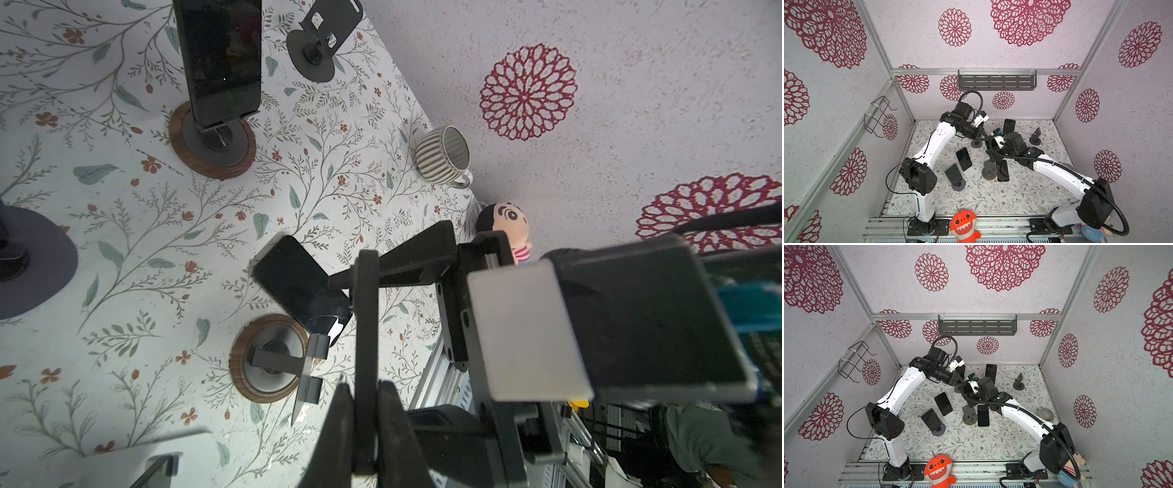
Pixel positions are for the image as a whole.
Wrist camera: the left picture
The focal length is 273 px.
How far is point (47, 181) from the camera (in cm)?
24.6
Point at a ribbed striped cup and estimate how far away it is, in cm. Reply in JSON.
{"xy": [443, 154], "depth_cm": 50.2}
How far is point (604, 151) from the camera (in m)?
0.541
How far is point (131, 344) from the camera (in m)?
0.262
